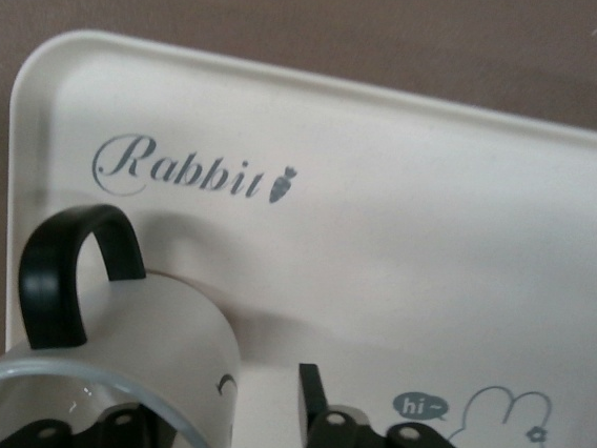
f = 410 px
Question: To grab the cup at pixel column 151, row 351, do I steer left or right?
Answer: left

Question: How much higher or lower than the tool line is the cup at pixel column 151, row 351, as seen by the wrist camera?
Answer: up 1.3 inches

